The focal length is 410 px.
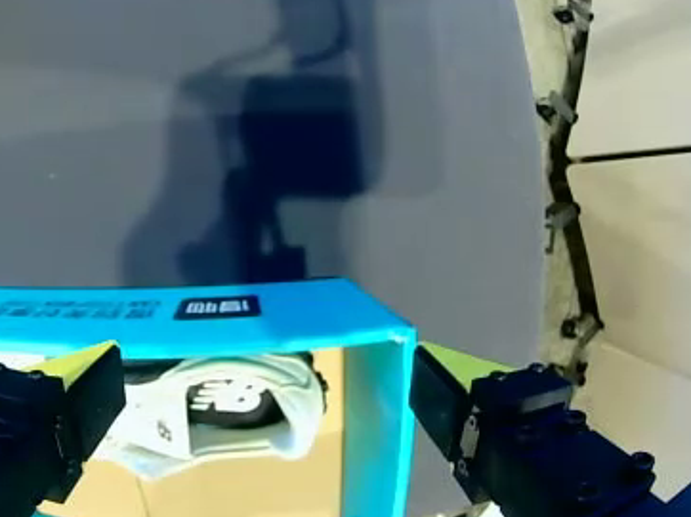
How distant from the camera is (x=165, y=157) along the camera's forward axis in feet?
0.992

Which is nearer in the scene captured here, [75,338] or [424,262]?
[75,338]

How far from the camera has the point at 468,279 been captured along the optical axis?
39.3 cm

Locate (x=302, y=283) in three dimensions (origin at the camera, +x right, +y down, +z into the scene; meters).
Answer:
(-0.035, 0.021, 0.336)

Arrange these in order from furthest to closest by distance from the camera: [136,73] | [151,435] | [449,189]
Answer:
[449,189], [136,73], [151,435]

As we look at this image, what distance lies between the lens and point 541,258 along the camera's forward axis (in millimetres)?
419

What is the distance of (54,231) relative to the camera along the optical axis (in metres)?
0.285

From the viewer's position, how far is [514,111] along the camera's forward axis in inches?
15.20

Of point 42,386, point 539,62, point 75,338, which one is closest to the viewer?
point 42,386

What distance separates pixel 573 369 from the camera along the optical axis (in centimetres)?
145.5

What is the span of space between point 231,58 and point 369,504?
1.324ft

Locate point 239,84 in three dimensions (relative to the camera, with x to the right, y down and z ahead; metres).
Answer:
(-0.087, -0.146, 0.310)

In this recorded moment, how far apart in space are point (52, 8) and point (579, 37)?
5.890 feet

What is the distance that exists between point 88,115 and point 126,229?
0.108 m

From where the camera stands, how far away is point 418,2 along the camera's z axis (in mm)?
342

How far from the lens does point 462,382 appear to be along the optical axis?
89 mm

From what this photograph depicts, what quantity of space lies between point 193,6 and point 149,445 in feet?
1.177

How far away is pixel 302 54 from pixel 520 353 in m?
0.391

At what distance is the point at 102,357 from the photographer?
91 mm

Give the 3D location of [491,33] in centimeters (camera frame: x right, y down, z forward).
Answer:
(17.0, -23.2, 36.8)

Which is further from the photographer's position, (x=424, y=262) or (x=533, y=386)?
(x=424, y=262)

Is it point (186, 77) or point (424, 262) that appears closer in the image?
point (186, 77)

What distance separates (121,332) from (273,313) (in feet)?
0.315
